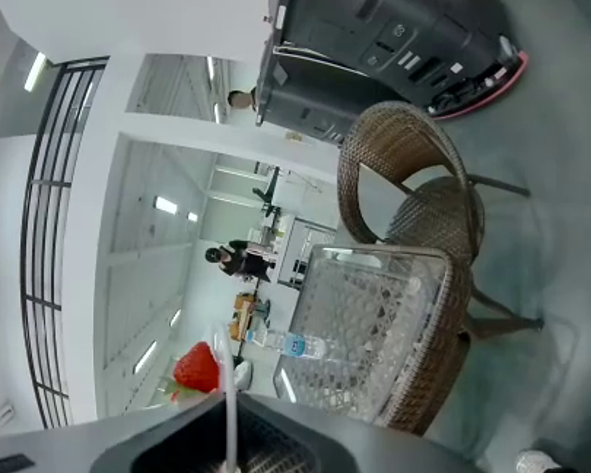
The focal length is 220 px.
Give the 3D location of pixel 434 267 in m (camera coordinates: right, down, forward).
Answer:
(0.219, 0.041, 0.337)

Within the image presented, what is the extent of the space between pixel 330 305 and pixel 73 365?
2.88 m

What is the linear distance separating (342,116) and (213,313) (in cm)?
587.7

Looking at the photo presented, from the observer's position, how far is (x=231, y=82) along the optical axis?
4.78 metres

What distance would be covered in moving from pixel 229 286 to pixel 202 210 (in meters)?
2.30

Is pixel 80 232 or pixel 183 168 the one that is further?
pixel 183 168

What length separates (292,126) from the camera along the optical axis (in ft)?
5.48

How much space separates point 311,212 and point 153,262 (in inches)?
117.68

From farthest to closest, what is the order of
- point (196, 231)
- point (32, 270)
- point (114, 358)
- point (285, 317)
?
point (196, 231) > point (285, 317) > point (114, 358) > point (32, 270)

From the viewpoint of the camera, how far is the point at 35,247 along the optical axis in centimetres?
140.1

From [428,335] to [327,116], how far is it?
151.2 cm

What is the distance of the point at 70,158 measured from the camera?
159.5cm

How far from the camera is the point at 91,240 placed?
60.06 inches

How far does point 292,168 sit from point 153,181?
7.716 ft

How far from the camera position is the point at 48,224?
1486 mm

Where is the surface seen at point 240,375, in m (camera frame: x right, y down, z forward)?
(-1.140, 3.157, 4.267)

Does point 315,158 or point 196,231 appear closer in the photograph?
point 315,158

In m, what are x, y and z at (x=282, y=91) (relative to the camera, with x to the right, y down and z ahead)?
(-0.042, -0.923, 1.345)

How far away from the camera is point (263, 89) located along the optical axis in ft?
4.33

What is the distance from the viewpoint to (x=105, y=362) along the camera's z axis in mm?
2040

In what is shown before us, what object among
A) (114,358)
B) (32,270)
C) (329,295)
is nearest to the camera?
(329,295)

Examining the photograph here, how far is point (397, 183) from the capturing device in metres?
0.81
